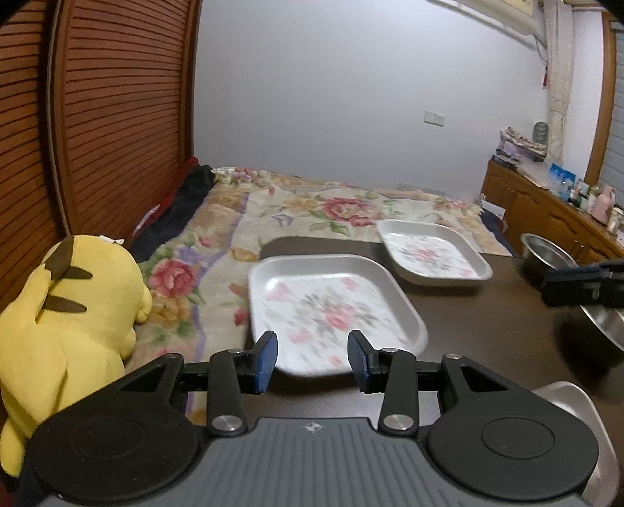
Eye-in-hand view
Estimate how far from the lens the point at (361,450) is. 5.2 centimeters
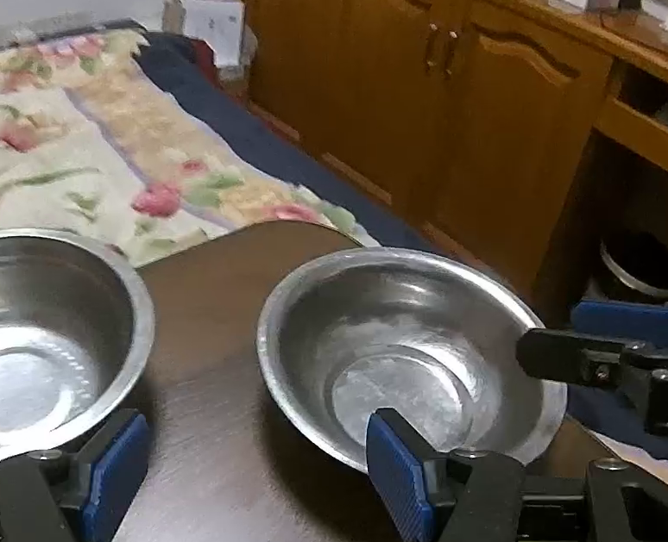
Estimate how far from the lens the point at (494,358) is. 28.9 centimeters
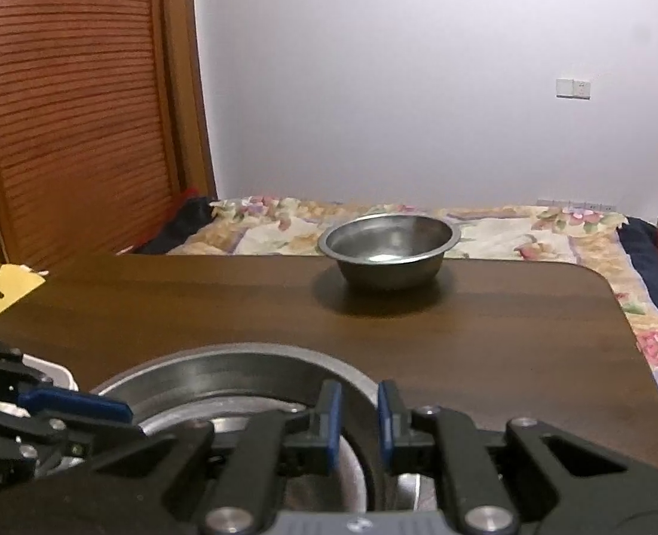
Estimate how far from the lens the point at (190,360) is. 20.1 centimeters
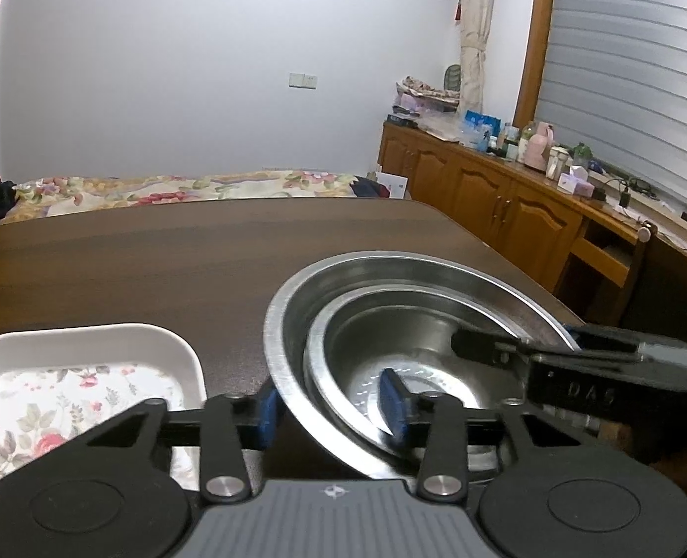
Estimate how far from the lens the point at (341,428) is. 12.1 centimeters
